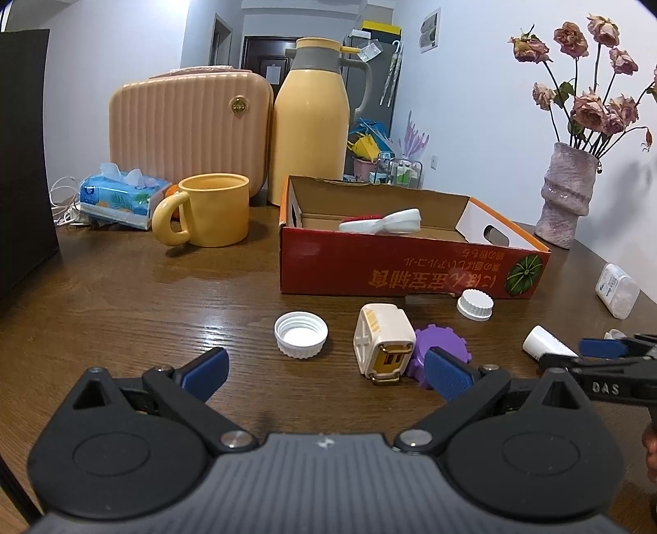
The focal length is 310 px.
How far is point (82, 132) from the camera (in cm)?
207.1
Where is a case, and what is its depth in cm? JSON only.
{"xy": [176, 128], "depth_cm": 43.3}
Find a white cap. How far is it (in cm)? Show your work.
Pixel: (299, 332)
Edge pixels: (274, 335), (327, 335)
Apparent span = 327 - 274 = 53 px
Actual span ≈ 4.0 cm
Distance from the camera = focal length * actual span / apparent span = 310 * 4.0 / 53 = 23.4 cm
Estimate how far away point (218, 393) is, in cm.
18.9
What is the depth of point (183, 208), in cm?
35.1
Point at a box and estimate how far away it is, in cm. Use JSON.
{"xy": [466, 245], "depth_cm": 28.8}
